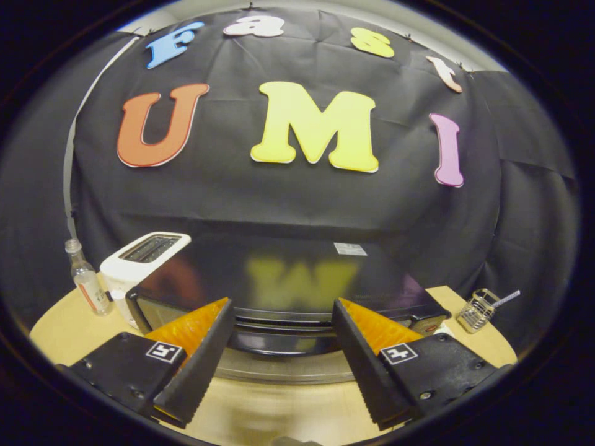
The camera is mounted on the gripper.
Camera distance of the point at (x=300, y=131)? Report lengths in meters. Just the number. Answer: 0.480
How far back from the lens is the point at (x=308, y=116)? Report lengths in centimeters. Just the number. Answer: 47.4
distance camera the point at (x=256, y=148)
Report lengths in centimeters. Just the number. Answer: 47.4
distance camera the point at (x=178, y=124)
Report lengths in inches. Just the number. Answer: 16.5
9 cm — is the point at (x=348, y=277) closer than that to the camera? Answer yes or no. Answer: no
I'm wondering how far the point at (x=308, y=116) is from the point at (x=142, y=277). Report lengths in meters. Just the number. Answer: 0.560
